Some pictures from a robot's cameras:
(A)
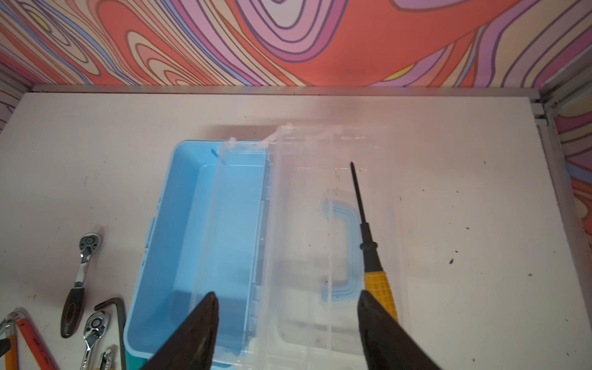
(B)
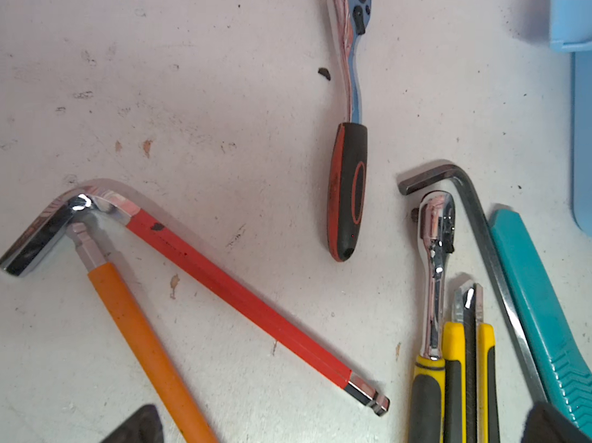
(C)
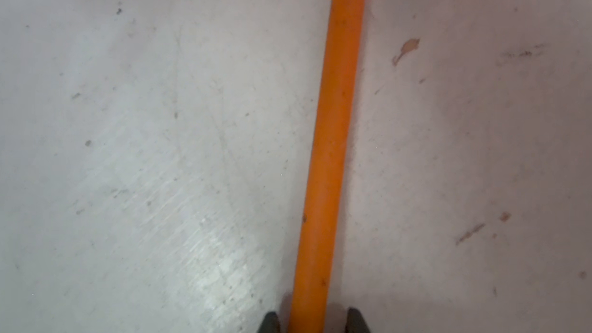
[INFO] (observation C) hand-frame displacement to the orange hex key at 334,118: right by 9 mm, up by 52 mm and forward by 26 mm
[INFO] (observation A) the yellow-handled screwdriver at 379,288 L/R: right
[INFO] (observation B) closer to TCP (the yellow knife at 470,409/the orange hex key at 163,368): the orange hex key
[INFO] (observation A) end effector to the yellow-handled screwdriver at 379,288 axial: 59 mm
